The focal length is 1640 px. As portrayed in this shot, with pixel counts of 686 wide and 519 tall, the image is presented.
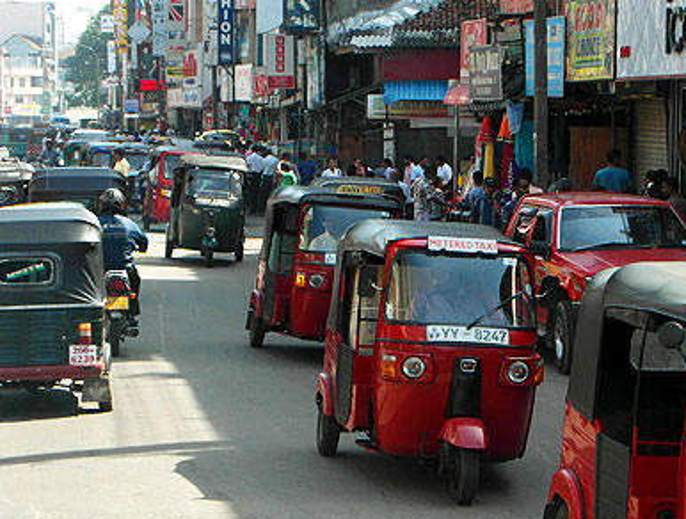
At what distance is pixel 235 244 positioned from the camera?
102ft

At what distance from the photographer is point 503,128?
3302 cm

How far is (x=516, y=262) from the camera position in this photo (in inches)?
485

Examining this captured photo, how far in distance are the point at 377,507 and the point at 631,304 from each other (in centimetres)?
340

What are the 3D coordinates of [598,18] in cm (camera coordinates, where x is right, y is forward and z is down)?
(436, 2786, -412)

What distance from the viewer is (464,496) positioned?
11.5 metres

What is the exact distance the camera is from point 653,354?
8.98 metres

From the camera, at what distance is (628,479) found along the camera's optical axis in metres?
8.49

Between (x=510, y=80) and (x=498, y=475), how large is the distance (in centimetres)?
1979

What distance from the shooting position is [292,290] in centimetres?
1898

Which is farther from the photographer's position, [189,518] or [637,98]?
[637,98]

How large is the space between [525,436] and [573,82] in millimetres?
18422

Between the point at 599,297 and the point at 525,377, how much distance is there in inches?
110

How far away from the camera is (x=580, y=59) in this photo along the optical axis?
28.7 meters

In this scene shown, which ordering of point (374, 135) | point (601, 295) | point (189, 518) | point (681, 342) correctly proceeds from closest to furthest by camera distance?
point (681, 342)
point (601, 295)
point (189, 518)
point (374, 135)

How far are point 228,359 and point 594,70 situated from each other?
11407 millimetres

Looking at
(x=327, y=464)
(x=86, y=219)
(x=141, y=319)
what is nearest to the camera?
(x=327, y=464)

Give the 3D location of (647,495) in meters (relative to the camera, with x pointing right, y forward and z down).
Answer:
(1.57, 8.45, 1.22)

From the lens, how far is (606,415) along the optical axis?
908 cm

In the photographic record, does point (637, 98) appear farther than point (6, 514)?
Yes

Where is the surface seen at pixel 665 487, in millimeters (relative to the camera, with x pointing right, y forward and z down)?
(1678, 8505, 1188)

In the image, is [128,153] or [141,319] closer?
[141,319]

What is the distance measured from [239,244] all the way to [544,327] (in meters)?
12.6
